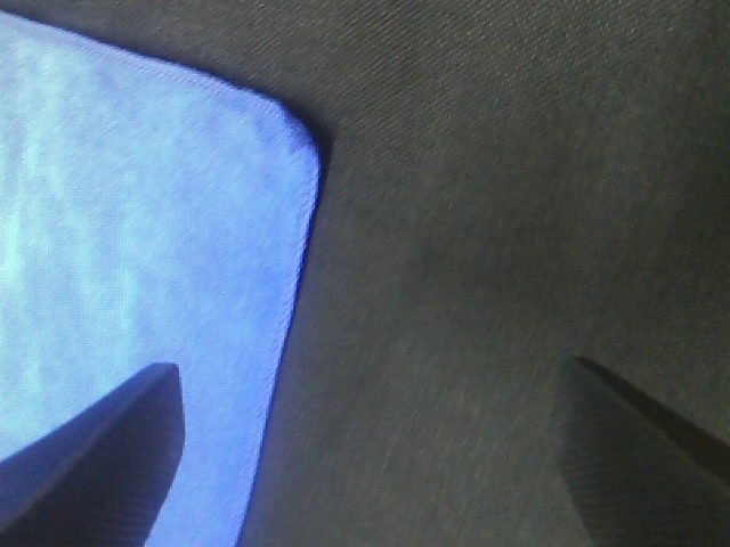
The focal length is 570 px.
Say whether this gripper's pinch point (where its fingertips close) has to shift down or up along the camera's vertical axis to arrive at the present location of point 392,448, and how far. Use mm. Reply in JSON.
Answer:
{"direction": "down", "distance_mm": 39}

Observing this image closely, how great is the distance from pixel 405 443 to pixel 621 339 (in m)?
0.08

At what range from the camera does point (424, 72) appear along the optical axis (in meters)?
0.18

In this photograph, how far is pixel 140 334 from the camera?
225mm

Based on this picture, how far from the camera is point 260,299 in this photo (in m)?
0.21

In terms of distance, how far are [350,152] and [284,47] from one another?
4.0cm

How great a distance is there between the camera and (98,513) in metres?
0.09

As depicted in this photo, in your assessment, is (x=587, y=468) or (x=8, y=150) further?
(x=8, y=150)

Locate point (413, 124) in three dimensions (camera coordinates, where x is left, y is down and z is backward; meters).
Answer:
(-0.015, -0.041, -0.182)

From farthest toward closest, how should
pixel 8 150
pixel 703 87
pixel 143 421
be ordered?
1. pixel 8 150
2. pixel 703 87
3. pixel 143 421

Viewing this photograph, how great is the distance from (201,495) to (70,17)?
0.19 m

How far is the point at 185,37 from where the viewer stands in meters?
0.20

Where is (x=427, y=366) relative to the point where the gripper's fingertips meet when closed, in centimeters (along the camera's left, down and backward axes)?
(-2.1, 0.8, -7.6)

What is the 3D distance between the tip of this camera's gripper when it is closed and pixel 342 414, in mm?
93

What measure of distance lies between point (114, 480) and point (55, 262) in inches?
6.48

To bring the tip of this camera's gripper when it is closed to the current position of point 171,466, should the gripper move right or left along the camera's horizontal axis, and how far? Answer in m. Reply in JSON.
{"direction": "left", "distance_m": 0.039}

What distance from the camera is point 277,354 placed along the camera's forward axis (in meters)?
0.21

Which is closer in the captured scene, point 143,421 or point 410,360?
point 143,421

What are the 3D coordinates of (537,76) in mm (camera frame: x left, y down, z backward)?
(-51, -52, -170)

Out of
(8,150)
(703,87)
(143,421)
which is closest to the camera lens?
(143,421)

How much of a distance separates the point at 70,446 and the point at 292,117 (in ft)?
0.43

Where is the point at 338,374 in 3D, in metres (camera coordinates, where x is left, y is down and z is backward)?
(0.010, 0.044, -0.206)

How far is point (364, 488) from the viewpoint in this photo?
0.21 meters

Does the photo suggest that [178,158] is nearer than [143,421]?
No

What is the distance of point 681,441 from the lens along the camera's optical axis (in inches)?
3.37

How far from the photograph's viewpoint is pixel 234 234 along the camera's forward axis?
20.6 cm

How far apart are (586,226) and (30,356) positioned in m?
0.23
